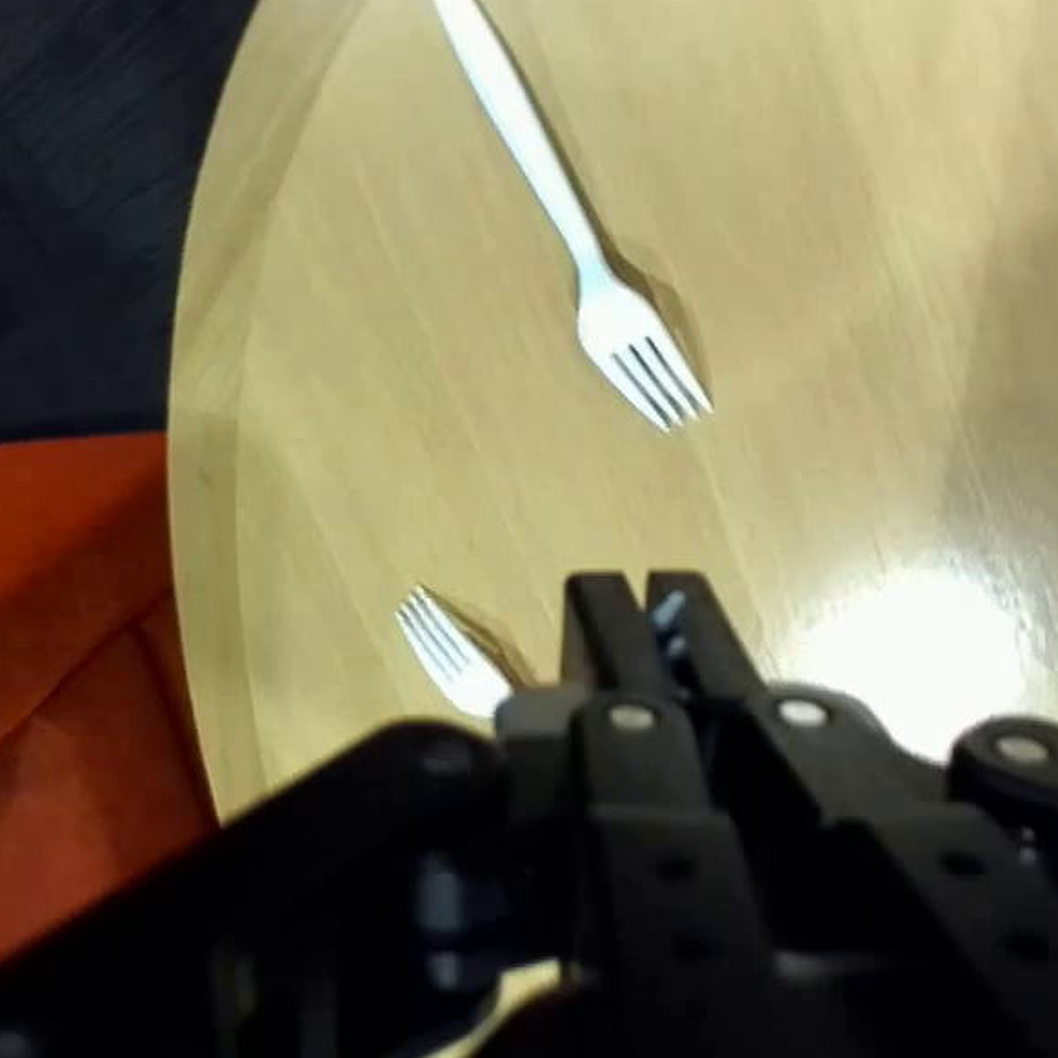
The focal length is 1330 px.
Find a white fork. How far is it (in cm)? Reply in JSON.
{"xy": [618, 326], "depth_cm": 40.8}
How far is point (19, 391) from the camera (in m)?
1.294
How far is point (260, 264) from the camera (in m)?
0.465
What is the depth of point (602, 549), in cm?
46.2
